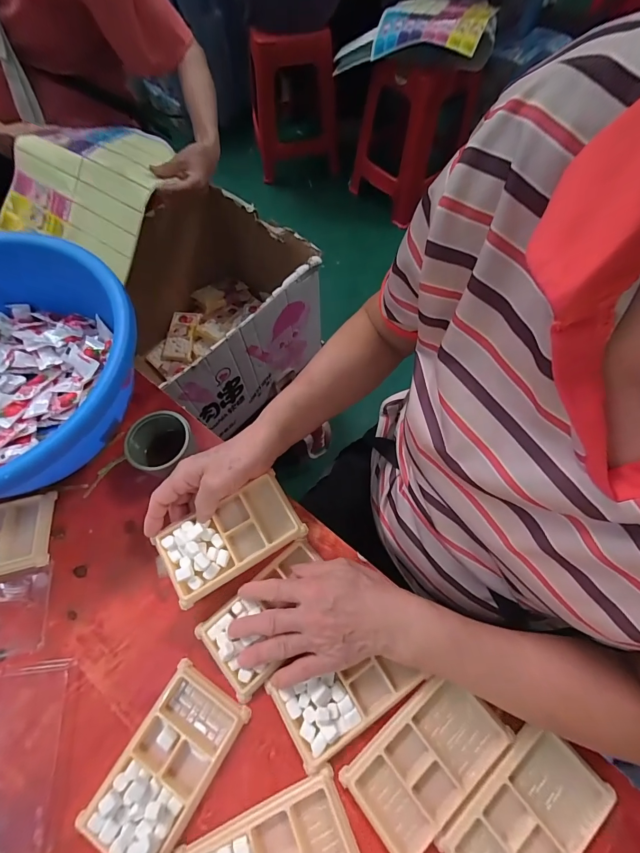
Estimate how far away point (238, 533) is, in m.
0.36
